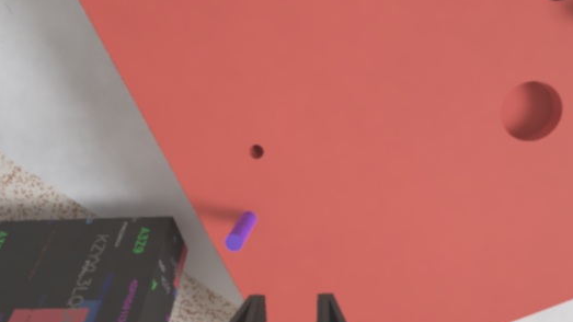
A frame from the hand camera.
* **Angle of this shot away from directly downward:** 14°
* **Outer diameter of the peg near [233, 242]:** 5 millimeters
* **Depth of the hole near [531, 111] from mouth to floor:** 7 millimeters
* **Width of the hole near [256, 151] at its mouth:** 5 millimeters
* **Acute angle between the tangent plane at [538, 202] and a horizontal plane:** 0°
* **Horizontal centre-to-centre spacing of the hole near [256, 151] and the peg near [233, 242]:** 23 millimeters
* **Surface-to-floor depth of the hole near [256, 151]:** 8 millimeters
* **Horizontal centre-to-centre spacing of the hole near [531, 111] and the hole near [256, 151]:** 88 millimeters
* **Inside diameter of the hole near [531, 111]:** 19 millimeters
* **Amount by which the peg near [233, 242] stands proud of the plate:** 22 millimeters
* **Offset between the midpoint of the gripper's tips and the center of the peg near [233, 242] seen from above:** 21 millimeters
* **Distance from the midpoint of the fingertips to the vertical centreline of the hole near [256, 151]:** 34 millimeters
